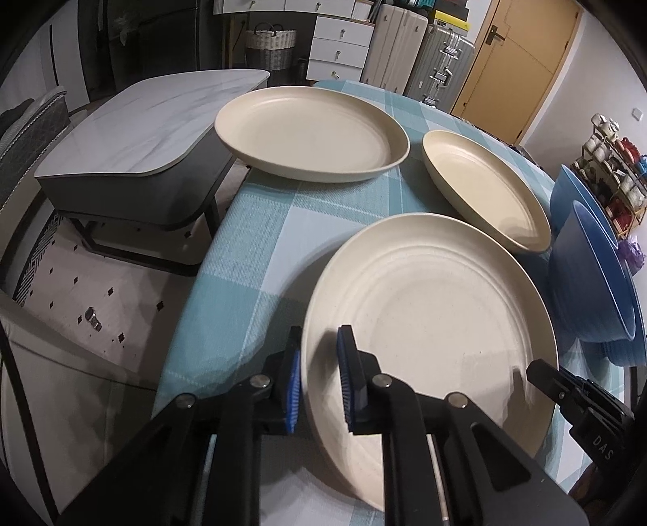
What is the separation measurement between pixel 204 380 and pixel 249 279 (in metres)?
0.063

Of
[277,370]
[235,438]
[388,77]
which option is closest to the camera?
[235,438]

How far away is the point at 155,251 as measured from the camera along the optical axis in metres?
0.596

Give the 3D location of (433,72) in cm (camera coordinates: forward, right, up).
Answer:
(106.4, 69.6, 121.9)

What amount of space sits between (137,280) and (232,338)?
62.5cm

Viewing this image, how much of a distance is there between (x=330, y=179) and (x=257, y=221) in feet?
0.204

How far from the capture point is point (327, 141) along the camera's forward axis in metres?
0.230

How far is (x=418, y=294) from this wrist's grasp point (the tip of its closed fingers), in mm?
68

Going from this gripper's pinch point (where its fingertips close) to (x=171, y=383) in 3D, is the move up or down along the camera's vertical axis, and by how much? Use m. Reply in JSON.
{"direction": "down", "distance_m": 0.025}

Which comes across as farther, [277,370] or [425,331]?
[425,331]

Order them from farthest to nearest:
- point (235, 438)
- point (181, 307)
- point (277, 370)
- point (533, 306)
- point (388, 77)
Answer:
point (388, 77) > point (181, 307) > point (533, 306) > point (277, 370) > point (235, 438)

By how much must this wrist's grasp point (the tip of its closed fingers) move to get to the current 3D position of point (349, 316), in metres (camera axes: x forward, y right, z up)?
(0.004, 0.016, 0.009)

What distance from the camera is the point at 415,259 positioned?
16.1 centimetres

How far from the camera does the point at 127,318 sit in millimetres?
492

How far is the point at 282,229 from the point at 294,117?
168 mm

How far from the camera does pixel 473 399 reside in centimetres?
11.9

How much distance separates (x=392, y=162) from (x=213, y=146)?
38.2 centimetres

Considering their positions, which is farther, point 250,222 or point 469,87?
point 469,87

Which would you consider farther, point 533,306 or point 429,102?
point 429,102

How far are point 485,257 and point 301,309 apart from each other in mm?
146

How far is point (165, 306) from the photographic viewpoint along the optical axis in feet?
1.747

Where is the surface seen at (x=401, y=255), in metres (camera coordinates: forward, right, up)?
(0.160, 0.054, 0.009)

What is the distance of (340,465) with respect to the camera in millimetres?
76

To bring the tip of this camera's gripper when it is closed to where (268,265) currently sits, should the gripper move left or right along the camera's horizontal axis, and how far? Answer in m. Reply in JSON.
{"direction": "left", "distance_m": 0.031}

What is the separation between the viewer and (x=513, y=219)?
0.227 metres

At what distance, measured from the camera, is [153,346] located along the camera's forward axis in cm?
47.7

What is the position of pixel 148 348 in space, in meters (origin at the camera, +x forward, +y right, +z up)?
(0.471, -0.415, -0.191)
